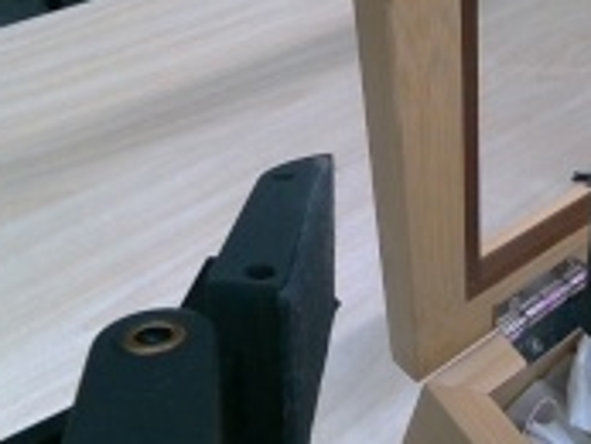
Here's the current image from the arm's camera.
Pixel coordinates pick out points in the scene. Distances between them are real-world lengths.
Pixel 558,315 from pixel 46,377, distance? 17.7 centimeters
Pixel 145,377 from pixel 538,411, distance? 15.4 centimeters
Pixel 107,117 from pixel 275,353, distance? 29.4 centimeters
